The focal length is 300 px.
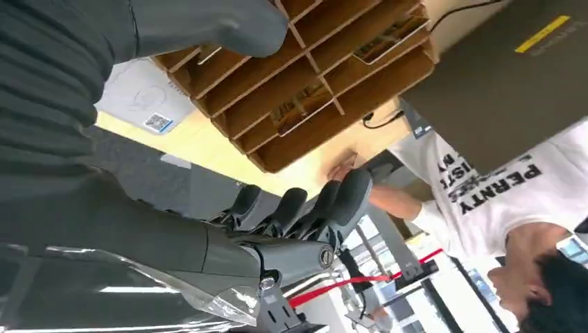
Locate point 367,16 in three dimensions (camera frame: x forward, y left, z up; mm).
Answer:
(260, -64, 133)

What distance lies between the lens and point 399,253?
272.3 cm

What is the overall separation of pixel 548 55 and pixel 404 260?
2648 mm

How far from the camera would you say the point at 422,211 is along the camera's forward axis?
759 mm

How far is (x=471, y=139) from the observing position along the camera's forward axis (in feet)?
1.214

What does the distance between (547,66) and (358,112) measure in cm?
24.7

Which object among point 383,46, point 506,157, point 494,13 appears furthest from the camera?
point 494,13

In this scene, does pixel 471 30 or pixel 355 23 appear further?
pixel 471 30

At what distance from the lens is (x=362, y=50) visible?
0.839 ft

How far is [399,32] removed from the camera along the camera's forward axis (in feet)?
0.771

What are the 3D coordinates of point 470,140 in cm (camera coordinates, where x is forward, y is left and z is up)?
(36.9, -21.8, 3.5)

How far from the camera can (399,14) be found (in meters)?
0.246

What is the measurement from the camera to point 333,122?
0.996ft

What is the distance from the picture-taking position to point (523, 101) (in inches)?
13.61

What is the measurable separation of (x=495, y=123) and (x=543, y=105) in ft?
0.155

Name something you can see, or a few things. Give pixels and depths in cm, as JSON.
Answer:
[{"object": "white card", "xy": [141, 97], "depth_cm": 30.7}]

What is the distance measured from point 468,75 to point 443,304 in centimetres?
356.9

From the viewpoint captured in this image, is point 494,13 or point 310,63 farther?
point 494,13
